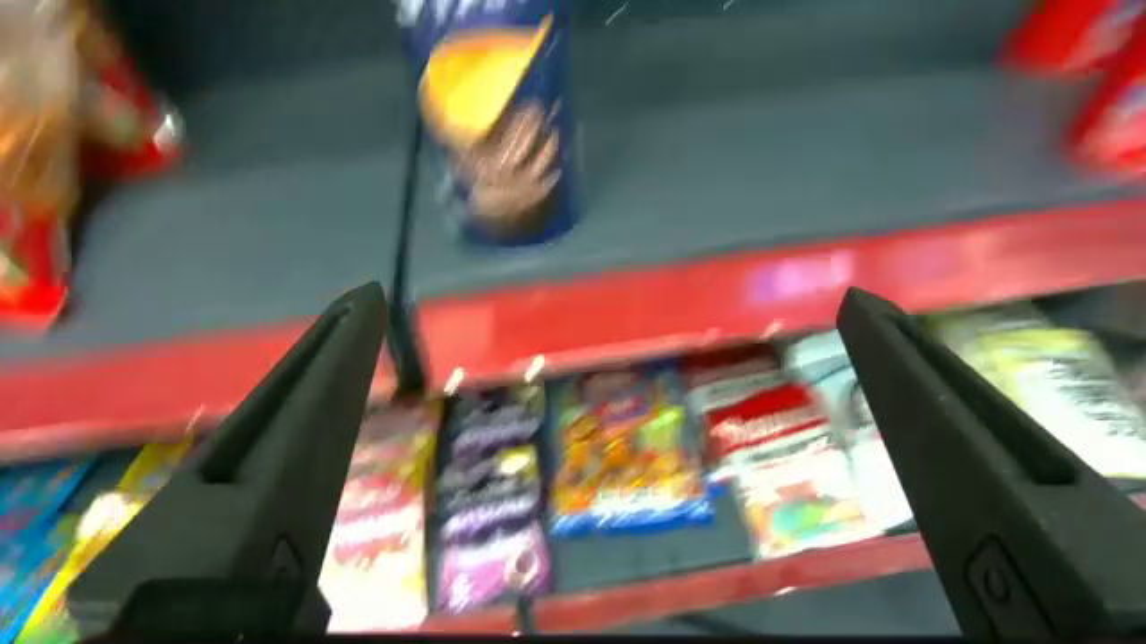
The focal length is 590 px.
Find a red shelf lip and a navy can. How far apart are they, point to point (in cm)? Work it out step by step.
Red shelf lip: pixel (591, 321), depth ≈ 27.2 cm
Navy can: pixel (487, 45), depth ≈ 21.0 cm
Difference across the image ≈ 10.6 cm
Depth difference = 27.2 - 21.0 = 6.2 cm
Straight-line distance = √(difference across the image² + depth difference²) = √(10.6² + 6.2²) = 12.3 cm
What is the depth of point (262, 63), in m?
0.468
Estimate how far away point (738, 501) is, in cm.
61.4
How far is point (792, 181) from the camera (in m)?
0.305
